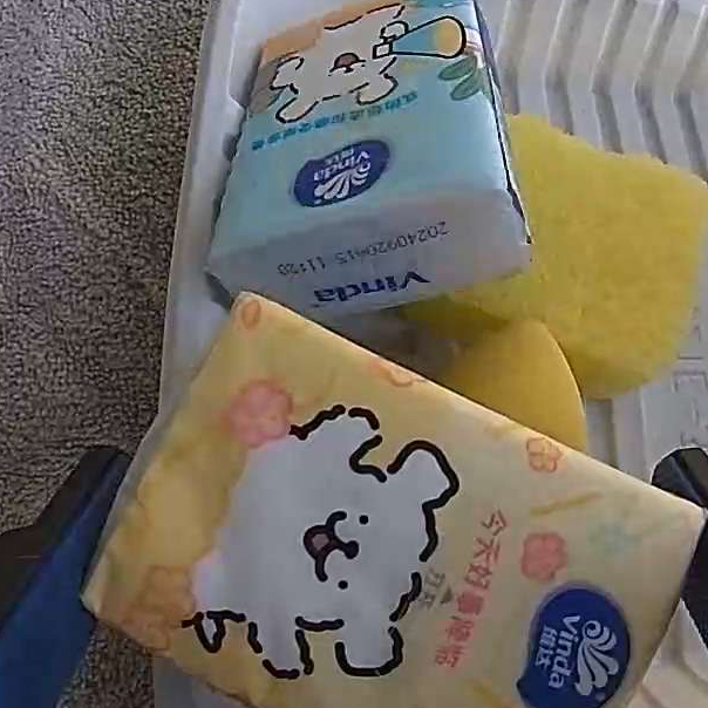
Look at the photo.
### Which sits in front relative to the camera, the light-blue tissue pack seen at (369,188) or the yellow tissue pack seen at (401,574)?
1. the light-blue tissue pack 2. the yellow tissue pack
2. the yellow tissue pack

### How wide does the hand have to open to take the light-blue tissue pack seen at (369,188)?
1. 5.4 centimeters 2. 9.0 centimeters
1. 5.4 centimeters

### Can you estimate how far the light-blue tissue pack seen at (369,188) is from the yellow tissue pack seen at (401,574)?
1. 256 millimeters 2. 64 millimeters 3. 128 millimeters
2. 64 millimeters

